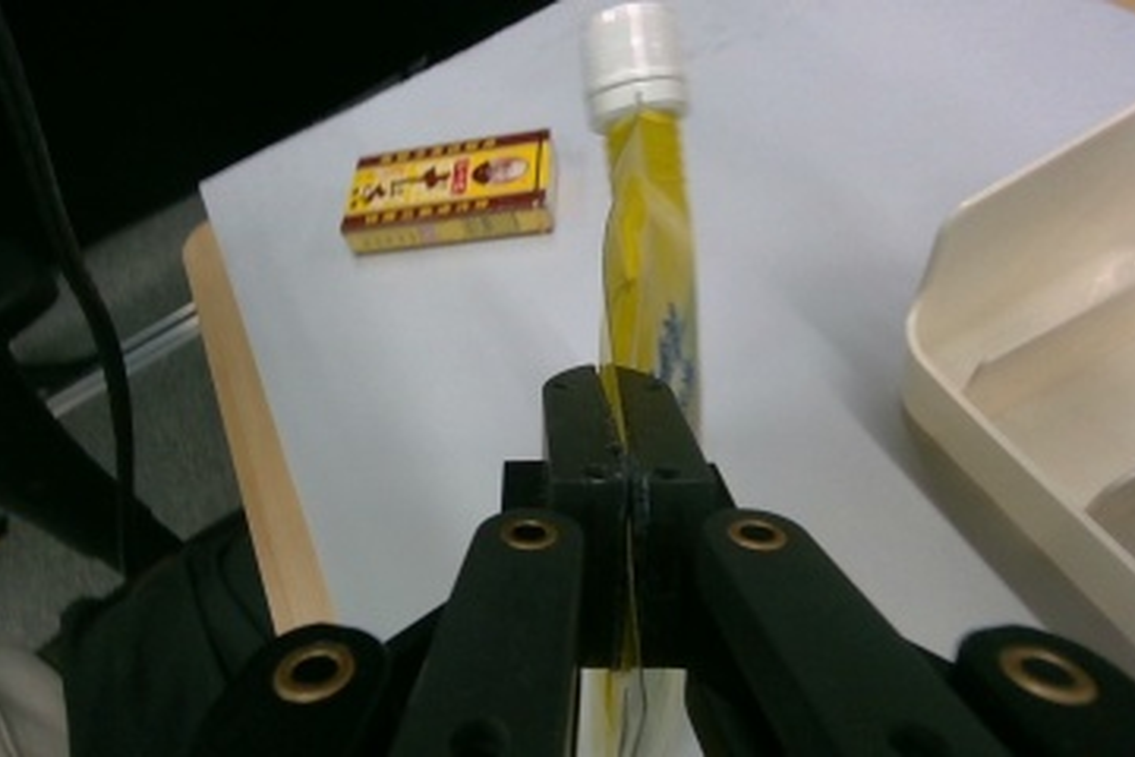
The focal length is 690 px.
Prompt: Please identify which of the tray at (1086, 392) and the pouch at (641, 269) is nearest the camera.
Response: pouch

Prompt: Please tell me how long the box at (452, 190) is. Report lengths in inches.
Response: 5

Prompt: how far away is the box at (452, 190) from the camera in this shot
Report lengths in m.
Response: 0.38

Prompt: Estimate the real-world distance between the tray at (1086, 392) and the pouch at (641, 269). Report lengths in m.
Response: 0.24

